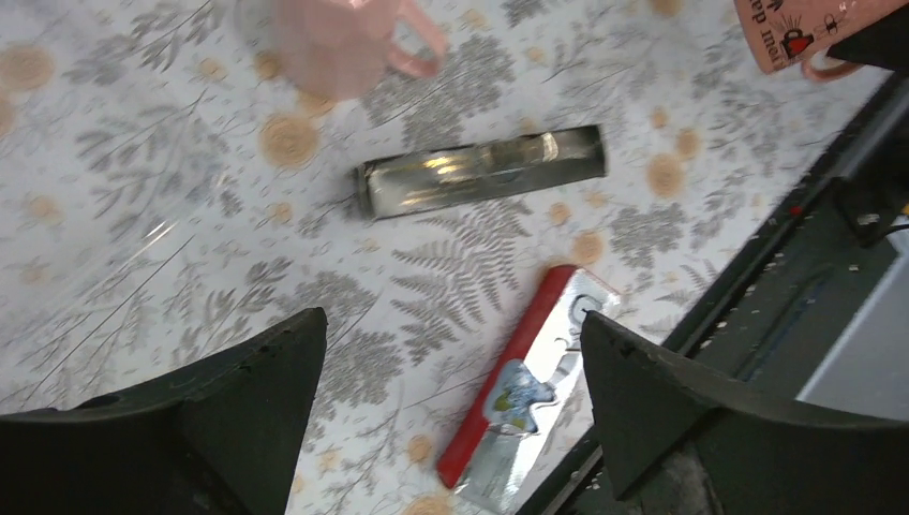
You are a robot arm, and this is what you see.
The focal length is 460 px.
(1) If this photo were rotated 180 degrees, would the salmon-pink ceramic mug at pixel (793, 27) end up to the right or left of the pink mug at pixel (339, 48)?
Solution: left
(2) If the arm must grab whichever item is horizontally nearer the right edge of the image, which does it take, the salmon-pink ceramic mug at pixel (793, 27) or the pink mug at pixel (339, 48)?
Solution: the salmon-pink ceramic mug
